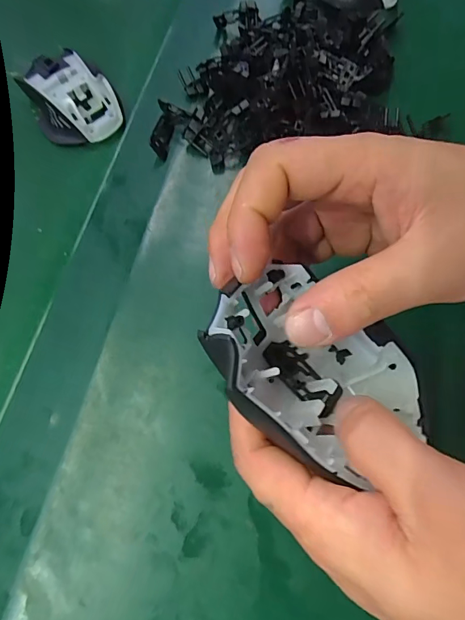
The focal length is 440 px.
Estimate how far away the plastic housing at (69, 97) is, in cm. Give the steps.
Opposite edges: (44, 56), (93, 144)
Physical size: about 8.8 cm
Size in the image = sqrt((93 - 44)^2 + (144 - 56)^2) = 101 px
Distance = focal length * physical size / size in the image = 440 * 8.8 / 101 = 38.3 cm
